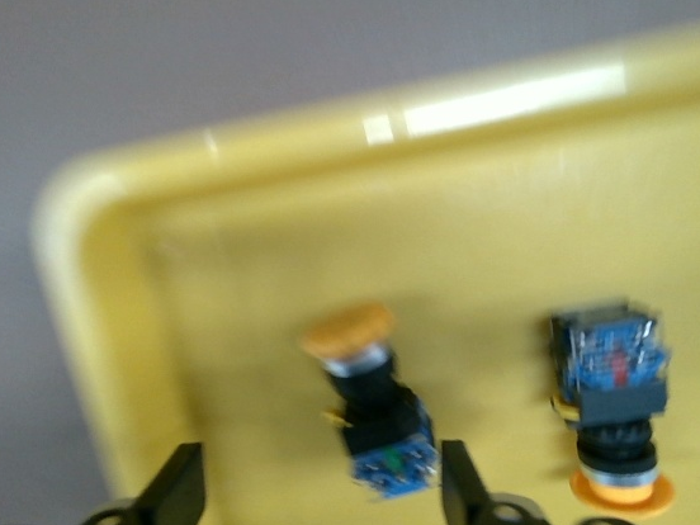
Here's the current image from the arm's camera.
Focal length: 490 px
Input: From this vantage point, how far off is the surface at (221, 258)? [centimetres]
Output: approx. 21.8 cm
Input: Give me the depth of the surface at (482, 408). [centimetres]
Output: approx. 22.1 cm
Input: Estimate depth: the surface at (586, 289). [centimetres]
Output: approx. 20.7 cm
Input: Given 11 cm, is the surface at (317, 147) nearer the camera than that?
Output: no
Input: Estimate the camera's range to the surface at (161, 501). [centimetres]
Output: approx. 11.8 cm
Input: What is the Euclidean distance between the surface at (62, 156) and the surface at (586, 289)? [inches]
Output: approx. 9.2 in
